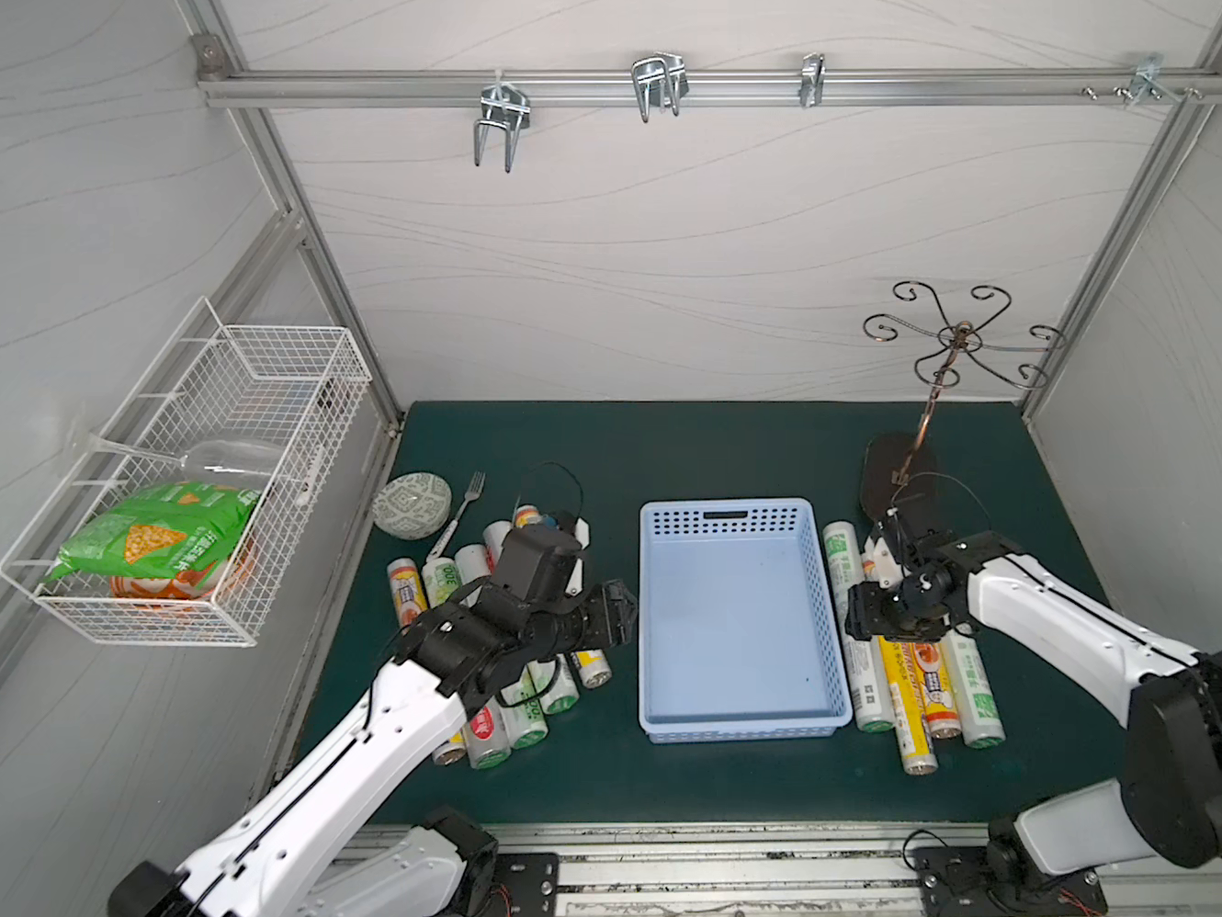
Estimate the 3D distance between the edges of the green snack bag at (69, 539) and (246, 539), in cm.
12.3
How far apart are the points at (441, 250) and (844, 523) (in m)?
0.735
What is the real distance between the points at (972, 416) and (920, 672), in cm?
58.2
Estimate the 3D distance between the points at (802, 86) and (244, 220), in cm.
71.8
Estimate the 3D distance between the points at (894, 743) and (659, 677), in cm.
30.9
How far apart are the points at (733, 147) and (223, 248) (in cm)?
65.6
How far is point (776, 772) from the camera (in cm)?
83.3
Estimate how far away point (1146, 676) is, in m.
0.467
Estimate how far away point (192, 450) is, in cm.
63.9
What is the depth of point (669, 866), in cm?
77.1
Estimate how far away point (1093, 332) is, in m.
1.106
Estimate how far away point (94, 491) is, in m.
0.610
